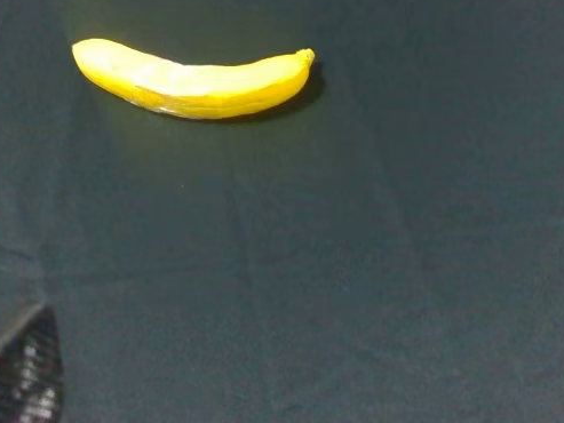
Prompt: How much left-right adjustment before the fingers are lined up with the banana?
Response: 2.9 inches left.

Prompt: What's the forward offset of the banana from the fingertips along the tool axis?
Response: 14.8 inches.

